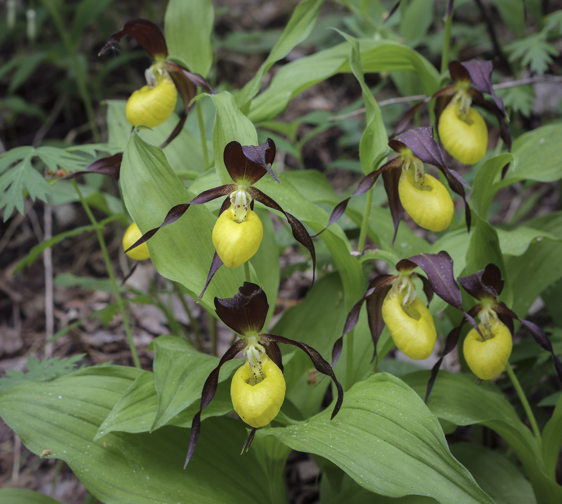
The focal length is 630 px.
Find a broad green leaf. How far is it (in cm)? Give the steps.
Pixel: (386, 444)
Endpoints: (260, 430), (493, 501)
Span in the image = √((493 - 260)² + (501 - 430)²) = 244 px
True span ≈ 10.3 cm
Distance from the camera = focal length · true span / span in the image = 630 · 10.3 / 244 = 26.6 cm
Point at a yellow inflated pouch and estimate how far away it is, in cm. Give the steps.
Pixel: (258, 394)
Endpoints: (251, 425), (265, 355)
Span in the image = √((265 - 251)² + (425 - 355)²) = 71 px
True span ≈ 3.0 cm
Distance from the camera = focal length · true span / span in the image = 630 · 3.0 / 71 = 26.6 cm
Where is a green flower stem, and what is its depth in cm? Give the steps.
Pixel: (110, 275)
Endpoints: (74, 178), (139, 366)
Span in the image = √((139 - 74)² + (366 - 178)²) = 199 px
True span ≈ 11.9 cm
Distance from the camera = focal length · true span / span in the image = 630 · 11.9 / 199 = 37.7 cm
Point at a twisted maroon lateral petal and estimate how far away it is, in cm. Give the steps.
Pixel: (210, 394)
Endpoints: (183, 467), (239, 339)
Span in the image = √((239 - 183)² + (467 - 339)²) = 140 px
True span ≈ 6.1 cm
Distance from the camera = focal length · true span / span in the image = 630 · 6.1 / 140 = 27.4 cm
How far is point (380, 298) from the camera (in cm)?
31.7
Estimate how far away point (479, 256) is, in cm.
32.0
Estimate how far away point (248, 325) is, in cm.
27.8
